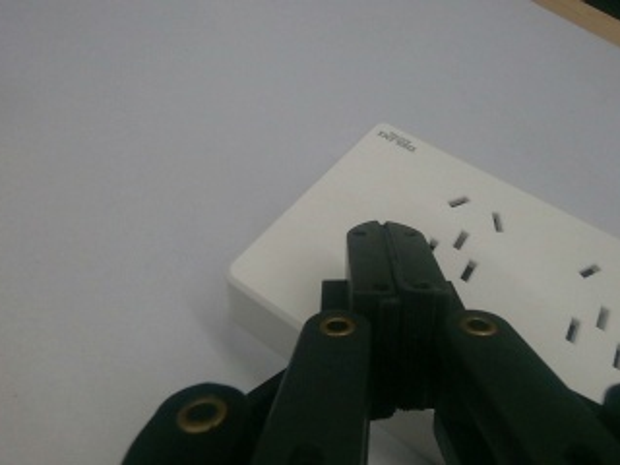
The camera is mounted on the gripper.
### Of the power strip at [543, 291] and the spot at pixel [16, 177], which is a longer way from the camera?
spot at pixel [16, 177]

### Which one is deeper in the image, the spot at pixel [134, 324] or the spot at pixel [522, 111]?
spot at pixel [522, 111]

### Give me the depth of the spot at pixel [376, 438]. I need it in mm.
98

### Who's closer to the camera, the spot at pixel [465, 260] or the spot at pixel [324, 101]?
spot at pixel [465, 260]

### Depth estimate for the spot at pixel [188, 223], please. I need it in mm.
156

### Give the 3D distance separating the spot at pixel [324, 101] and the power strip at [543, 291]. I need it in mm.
135

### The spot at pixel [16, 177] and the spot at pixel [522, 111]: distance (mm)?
233

